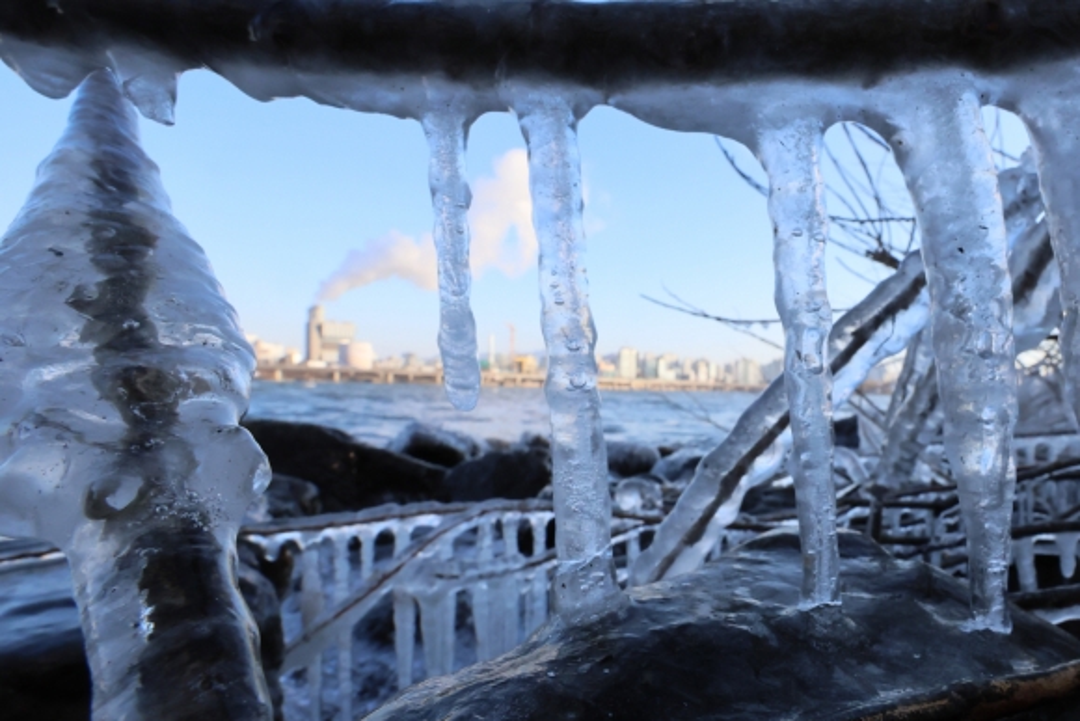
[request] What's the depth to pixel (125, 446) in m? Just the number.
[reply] 0.284
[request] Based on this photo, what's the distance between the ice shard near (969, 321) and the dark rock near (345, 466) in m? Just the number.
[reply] 1.494
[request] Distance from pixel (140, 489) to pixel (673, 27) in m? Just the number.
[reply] 0.277
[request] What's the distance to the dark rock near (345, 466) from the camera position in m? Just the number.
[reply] 1.678
